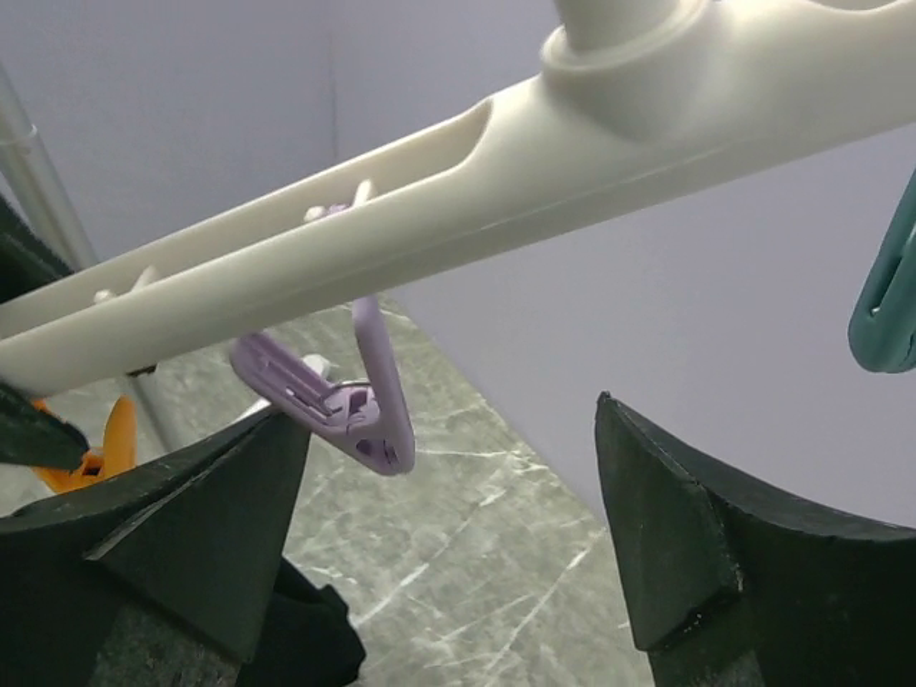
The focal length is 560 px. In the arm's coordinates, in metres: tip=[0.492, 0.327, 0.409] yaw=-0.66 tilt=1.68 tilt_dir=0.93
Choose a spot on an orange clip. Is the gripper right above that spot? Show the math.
Orange clip: at (106, 461)
Spot straight below the gripper: (448, 410)
Offset right in the image: about -0.093 m
Offset up in the image: about -0.006 m
Image right, in the arm's axes = (cos(yaw), sin(yaw)) = (cos(-0.66), sin(-0.66)) = (0.790, -0.613)
Image up, in the arm's axes = (-sin(yaw), cos(yaw)) = (0.613, 0.790)
Move = offset right * image right + offset up * image up = -0.093 * (0.790, -0.613) + (-0.006) * (0.613, 0.790) = (-0.077, 0.052) m
Target = tip + move = (0.492, 0.327) + (-0.077, 0.052) = (0.415, 0.379) m
Length of the move = sqrt((-0.077)^2 + 0.052^2) = 0.093 m
Lined up (within 0.02 m)? 0.093 >= 0.02, so no
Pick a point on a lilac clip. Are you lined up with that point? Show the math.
Lilac clip: at (361, 418)
Spot straight below the gripper: (448, 410)
Offset right in the image: about -0.020 m
Offset up in the image: about -0.020 m
Image right, in the arm's axes = (cos(yaw), sin(yaw)) = (cos(-0.66), sin(-0.66)) = (0.790, -0.613)
Image up, in the arm's axes = (-sin(yaw), cos(yaw)) = (0.613, 0.790)
Move = offset right * image right + offset up * image up = -0.020 * (0.790, -0.613) + (-0.020) * (0.613, 0.790) = (-0.028, -0.004) m
Target = tip + move = (0.492, 0.327) + (-0.028, -0.004) = (0.464, 0.323) m
Length of the move = sqrt((-0.028)^2 + (-0.004)^2) = 0.028 m
Lined up (within 0.02 m)? 0.028 >= 0.02, so no
